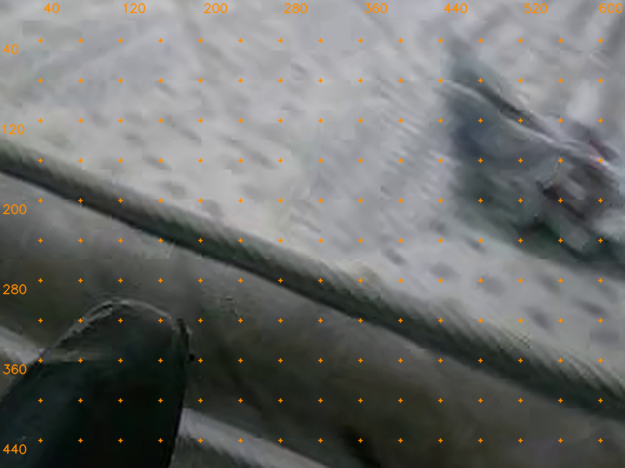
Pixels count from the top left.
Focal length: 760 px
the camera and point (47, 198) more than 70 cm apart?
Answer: no
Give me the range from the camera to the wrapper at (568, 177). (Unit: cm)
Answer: 25 cm
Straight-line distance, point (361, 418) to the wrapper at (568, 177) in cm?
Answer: 11 cm
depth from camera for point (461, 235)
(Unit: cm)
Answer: 27 cm
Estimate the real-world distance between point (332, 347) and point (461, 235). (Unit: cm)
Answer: 6 cm
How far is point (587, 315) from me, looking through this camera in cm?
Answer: 24 cm
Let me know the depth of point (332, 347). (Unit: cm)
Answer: 25 cm
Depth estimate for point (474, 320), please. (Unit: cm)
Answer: 24 cm
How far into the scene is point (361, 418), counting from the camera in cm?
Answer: 25 cm
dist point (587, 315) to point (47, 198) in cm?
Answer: 20 cm
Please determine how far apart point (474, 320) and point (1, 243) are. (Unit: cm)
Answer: 18 cm
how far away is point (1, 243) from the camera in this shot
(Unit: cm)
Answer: 30 cm
